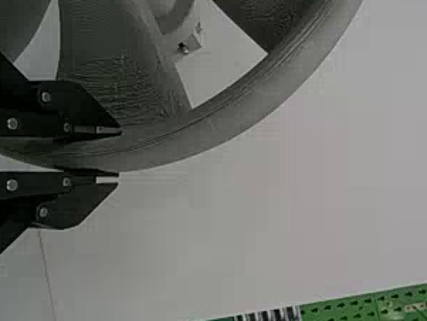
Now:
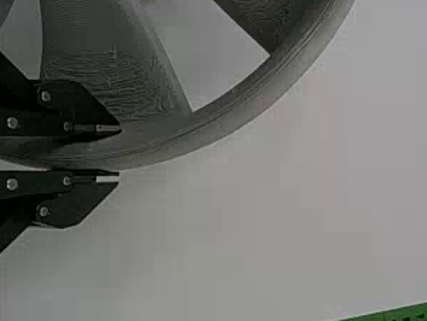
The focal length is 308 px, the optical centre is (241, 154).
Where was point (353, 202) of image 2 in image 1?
[331, 233]
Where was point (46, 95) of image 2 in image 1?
on the gripper
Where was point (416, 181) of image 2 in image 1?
[378, 219]
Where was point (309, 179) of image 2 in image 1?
[298, 214]
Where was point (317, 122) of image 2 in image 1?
[304, 172]
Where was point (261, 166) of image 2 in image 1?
[262, 203]
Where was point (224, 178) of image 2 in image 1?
[235, 211]
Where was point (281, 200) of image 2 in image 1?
[276, 229]
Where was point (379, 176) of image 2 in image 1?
[350, 214]
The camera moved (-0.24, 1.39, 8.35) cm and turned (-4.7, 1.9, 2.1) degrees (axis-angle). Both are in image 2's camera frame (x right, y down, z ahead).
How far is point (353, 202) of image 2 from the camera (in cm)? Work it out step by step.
Match in image 1: (331, 233)
Lens distortion: small
With the camera's turn undone = (331, 233) rotated by (4.7, -1.9, -2.1) degrees = (321, 203)
Disparity in x = 321 - 353 = -32 px
Pixels from centre = 321 - 241 = 80 px
Depth = (focal length × move right - pixels from centre × move ahead) / disparity = (308 × (-0.24) - 80 × 8.35) / (-32) = (-73.92 - 668) / (-32) = -741.92 / (-32) = 23.2 cm
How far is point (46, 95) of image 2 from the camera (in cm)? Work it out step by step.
Match in image 1: it moves with the camera, so can't triangulate
Depth ≈ 11.2 cm
